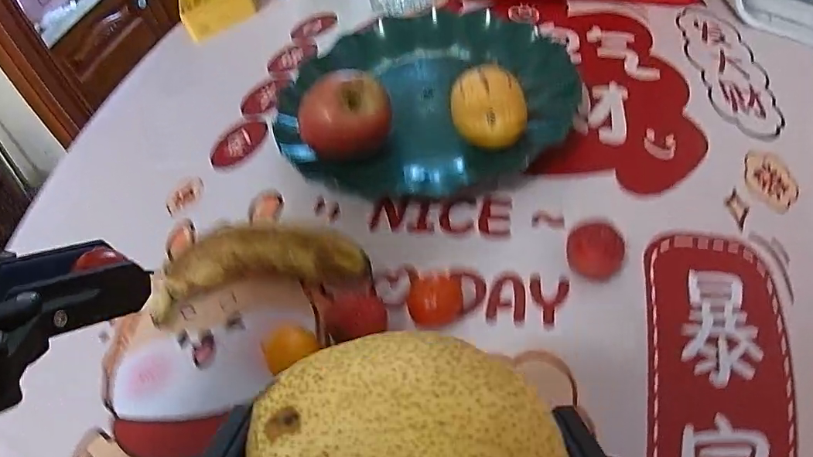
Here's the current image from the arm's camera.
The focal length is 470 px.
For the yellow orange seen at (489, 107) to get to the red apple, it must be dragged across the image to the left.
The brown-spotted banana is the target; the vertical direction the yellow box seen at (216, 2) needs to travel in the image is down.
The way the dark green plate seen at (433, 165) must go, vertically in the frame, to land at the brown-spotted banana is down.
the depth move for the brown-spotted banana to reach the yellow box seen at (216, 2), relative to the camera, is farther
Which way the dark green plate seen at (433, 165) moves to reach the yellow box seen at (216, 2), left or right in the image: left.
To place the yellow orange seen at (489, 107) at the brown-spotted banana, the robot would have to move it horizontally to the left in the image.
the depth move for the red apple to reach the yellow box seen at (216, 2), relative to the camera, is farther
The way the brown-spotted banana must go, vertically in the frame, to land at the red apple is up.
